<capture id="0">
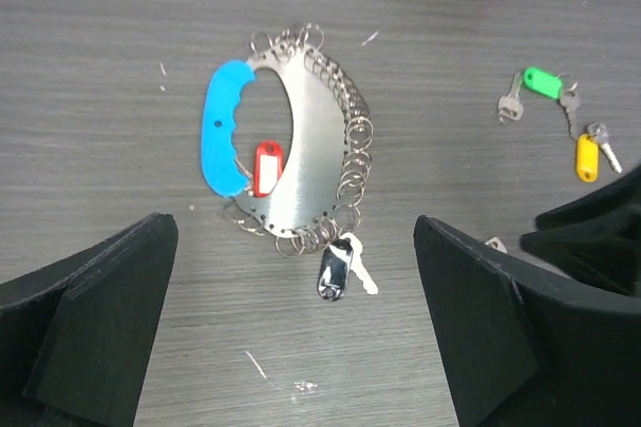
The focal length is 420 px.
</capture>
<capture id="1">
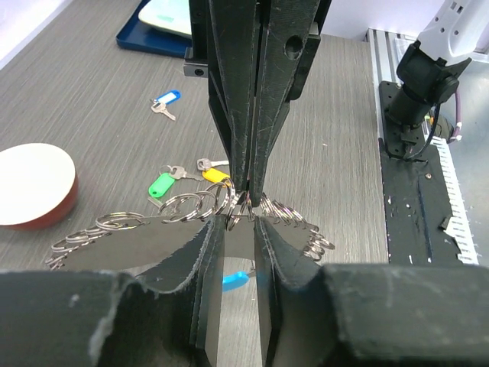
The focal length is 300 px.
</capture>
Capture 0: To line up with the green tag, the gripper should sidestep right.
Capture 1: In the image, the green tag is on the left.
